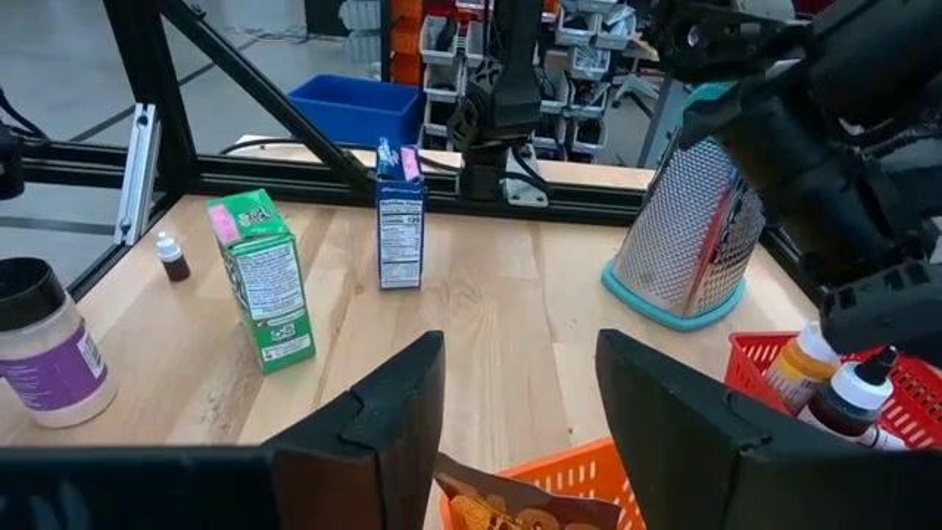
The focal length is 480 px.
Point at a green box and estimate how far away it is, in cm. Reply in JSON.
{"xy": [253, 234], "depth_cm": 31.5}
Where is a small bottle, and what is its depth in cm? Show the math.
Location: (168, 249)
Opposite edges: (160, 232), (182, 279)
Span in pixels = sqrt((182 - 160)**2 + (279 - 232)**2) = 52 px
Physical span ~ 4.6 cm
Depth = focal length * physical span / span in pixels = 480 * 4.6 / 52 = 42.5 cm
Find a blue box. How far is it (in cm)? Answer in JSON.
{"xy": [401, 186], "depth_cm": 40.0}
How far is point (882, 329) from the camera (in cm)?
23.1
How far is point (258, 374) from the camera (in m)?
0.370
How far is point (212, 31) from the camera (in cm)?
46.9
